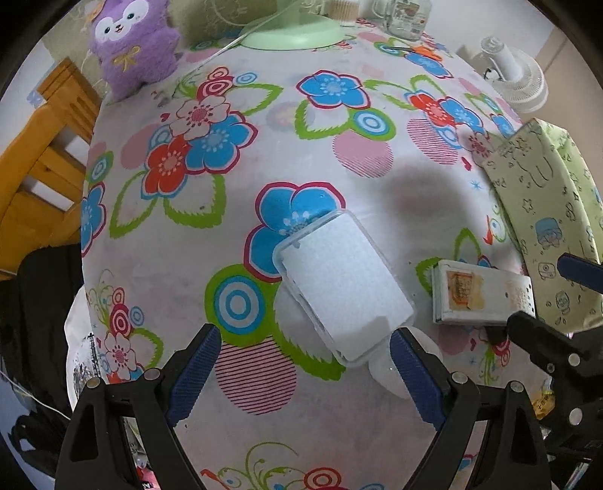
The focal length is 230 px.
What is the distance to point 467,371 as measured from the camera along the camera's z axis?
0.474ft

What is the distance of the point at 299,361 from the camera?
0.148 metres

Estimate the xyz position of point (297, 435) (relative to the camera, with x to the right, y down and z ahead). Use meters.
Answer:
(-0.005, 0.126, 0.136)

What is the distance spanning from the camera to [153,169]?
179 mm

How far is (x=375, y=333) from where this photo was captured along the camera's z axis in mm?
125

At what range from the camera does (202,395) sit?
14.0cm

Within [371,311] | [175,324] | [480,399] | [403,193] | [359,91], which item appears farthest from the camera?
[359,91]

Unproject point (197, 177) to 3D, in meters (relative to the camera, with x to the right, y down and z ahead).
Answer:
(-0.092, -0.074, 0.176)

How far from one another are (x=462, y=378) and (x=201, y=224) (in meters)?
0.189

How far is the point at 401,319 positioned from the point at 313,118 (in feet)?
0.624

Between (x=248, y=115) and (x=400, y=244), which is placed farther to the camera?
(x=248, y=115)

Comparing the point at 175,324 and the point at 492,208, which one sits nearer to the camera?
the point at 175,324

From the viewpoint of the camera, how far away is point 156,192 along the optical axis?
0.173m

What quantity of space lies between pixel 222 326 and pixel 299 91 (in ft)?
0.790

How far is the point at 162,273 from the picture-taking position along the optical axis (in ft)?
0.519

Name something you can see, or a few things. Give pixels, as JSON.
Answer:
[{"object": "clear flat plastic case", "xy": [341, 286]}, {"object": "wooden chair", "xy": [41, 150]}]

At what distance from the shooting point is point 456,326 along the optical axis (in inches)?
6.02

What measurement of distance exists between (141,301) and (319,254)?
14.7 centimetres
